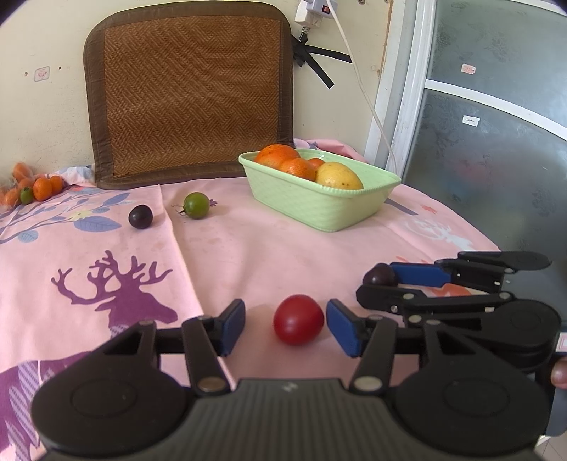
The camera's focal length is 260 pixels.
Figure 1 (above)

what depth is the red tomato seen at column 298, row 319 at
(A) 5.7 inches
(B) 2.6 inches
(A) 5.7 inches
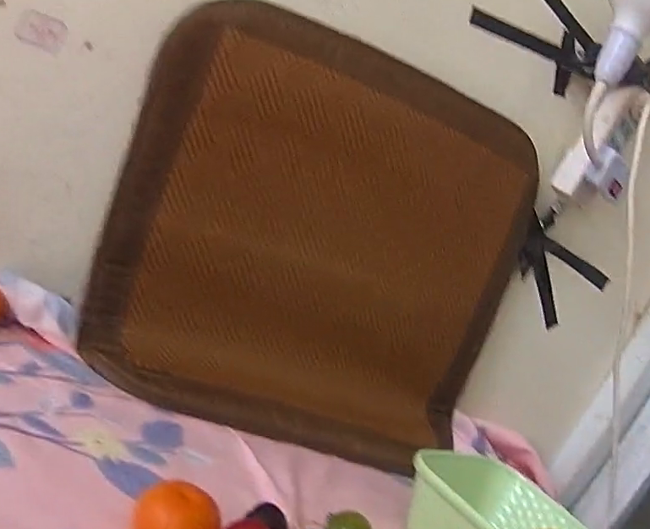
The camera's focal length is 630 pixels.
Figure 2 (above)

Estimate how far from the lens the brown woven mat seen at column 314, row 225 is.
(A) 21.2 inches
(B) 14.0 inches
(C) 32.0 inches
(A) 21.2 inches
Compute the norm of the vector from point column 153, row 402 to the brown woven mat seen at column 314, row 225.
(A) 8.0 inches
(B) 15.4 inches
(A) 8.0 inches
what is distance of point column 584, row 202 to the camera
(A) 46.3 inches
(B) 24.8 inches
(B) 24.8 inches
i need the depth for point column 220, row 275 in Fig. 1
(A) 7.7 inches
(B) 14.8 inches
(A) 7.7 inches
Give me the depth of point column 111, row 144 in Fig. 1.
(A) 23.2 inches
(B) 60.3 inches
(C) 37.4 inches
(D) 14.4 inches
(D) 14.4 inches
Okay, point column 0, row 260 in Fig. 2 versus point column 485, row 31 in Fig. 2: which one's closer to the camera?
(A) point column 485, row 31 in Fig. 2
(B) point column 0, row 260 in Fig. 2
(B) point column 0, row 260 in Fig. 2
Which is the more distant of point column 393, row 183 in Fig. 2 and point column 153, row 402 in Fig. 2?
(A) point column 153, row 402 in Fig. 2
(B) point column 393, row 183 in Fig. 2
(B) point column 393, row 183 in Fig. 2
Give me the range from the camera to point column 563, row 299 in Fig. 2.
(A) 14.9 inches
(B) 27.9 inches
(B) 27.9 inches
